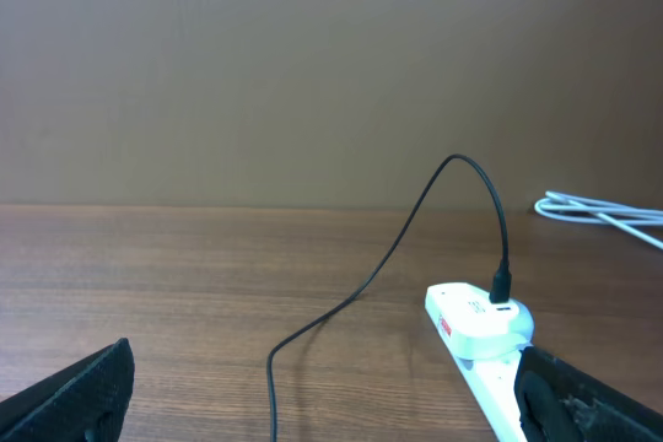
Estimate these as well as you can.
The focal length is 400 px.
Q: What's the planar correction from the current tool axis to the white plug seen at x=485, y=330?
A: Move the gripper 0.121m right and 0.132m down.
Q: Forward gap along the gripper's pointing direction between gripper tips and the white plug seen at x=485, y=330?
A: Around 0.170m to go.
